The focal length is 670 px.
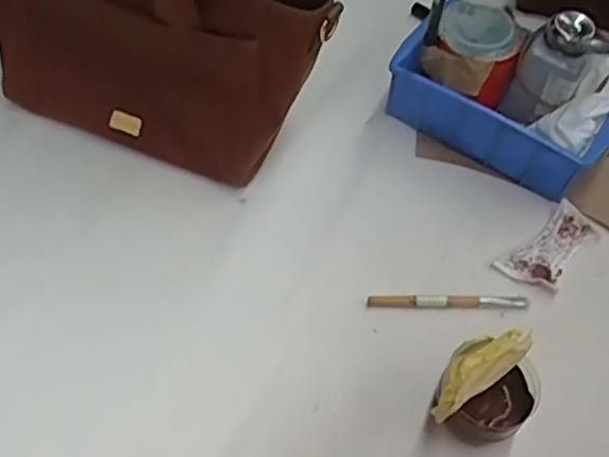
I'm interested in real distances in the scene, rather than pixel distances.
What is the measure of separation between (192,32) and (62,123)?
176 millimetres

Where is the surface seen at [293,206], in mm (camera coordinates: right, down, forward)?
(-9, -18, 566)

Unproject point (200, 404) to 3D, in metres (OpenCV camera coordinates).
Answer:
(-0.073, 0.124, 0.473)

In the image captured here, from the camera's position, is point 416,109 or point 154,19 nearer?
point 154,19

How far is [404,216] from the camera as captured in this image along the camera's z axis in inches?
22.82

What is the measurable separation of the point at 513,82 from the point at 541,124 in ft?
0.161

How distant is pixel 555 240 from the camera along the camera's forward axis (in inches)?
22.73

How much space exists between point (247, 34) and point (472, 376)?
11.16 inches

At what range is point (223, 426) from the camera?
46.6cm

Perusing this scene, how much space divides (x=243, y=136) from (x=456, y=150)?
21.3cm

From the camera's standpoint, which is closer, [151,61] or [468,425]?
[468,425]

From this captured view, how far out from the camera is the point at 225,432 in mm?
464

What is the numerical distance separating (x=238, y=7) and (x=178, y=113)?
119mm

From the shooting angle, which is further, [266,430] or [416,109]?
[416,109]

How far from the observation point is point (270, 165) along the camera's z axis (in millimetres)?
580

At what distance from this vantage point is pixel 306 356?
0.495 metres

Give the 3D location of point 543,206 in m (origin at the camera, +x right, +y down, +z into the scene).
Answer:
(0.215, -0.020, 0.596)

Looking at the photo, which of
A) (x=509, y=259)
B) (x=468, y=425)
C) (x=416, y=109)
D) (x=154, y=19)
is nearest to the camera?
(x=468, y=425)

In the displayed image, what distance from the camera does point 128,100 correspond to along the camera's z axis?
576 mm

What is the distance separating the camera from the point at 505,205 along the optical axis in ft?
1.967

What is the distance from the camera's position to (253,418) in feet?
1.547

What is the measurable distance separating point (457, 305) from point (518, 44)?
25.7 cm

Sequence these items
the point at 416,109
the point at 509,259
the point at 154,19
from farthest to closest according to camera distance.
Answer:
the point at 416,109 > the point at 509,259 > the point at 154,19
